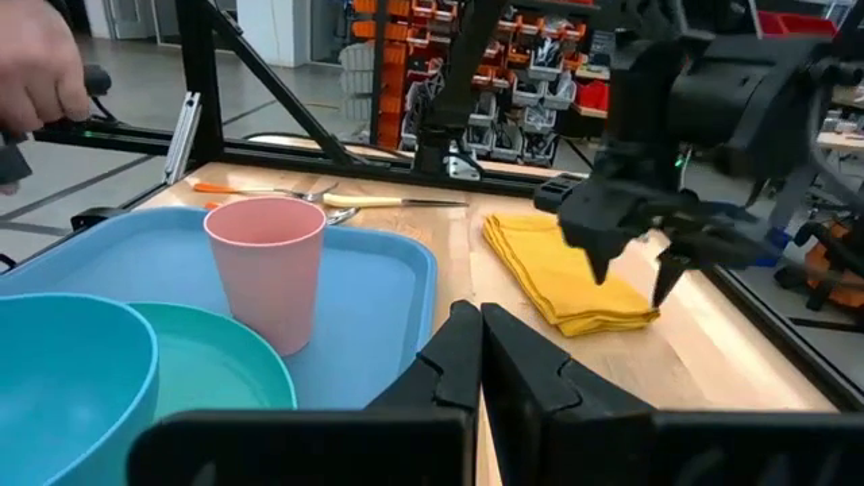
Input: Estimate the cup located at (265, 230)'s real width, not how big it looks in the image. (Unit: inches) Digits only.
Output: 2.7
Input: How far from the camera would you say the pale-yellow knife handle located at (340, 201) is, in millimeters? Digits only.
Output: 621
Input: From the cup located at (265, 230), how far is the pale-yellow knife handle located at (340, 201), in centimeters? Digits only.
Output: 26.7
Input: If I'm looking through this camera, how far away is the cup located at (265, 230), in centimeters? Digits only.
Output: 35.9
